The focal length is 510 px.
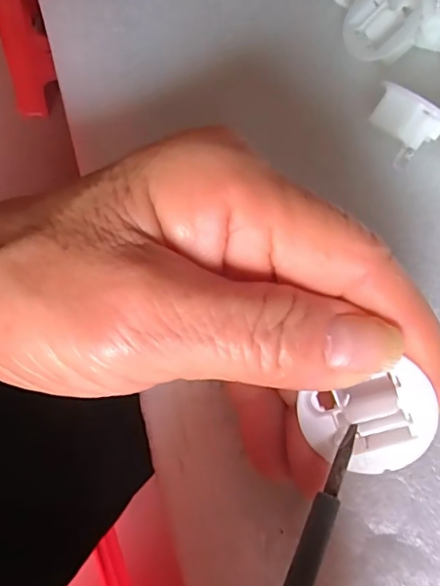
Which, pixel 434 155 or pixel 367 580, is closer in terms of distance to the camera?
pixel 367 580

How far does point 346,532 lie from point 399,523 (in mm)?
16

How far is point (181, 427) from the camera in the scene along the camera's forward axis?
0.524 ft

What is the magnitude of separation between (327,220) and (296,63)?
13.5cm

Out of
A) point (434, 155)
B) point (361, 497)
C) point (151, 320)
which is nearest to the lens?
point (151, 320)

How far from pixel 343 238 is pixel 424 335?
30 millimetres

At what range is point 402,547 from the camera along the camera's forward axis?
141mm

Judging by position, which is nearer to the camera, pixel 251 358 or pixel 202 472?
pixel 251 358

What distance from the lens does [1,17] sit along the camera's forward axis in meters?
1.316

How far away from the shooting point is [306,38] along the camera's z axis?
21.9 centimetres

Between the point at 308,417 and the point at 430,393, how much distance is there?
30 mm

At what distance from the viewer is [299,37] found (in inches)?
8.62

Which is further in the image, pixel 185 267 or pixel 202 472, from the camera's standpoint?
pixel 202 472

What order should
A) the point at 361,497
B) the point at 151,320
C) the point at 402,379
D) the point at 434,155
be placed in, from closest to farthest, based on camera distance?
the point at 151,320
the point at 402,379
the point at 361,497
the point at 434,155

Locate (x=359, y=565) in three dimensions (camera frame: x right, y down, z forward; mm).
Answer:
(37, 73, 139)

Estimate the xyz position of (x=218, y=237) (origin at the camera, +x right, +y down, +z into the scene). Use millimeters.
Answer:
(0, -12, 111)

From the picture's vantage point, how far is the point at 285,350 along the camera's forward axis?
109 mm

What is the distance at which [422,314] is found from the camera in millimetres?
115

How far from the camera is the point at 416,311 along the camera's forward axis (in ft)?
0.378

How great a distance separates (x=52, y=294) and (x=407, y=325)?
78 millimetres

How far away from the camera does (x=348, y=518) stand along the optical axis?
143mm

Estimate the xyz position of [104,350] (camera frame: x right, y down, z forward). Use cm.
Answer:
(-2.2, 1.1, 10.1)

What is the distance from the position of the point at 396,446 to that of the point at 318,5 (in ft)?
0.627
